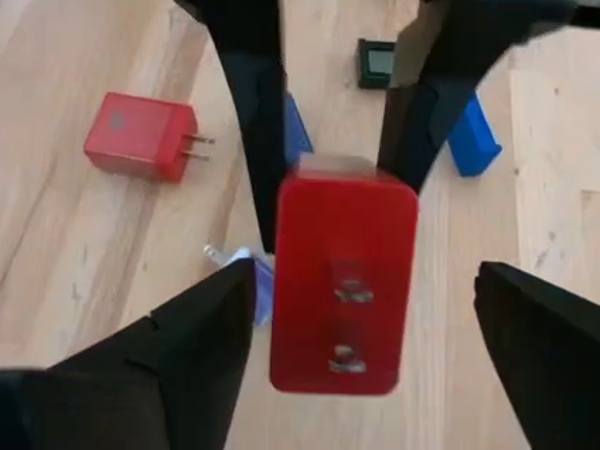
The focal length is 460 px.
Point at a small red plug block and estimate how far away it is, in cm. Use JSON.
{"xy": [142, 136], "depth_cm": 27.3}
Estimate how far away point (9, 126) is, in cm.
30.0
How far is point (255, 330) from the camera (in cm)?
25.8
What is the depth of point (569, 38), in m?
0.369
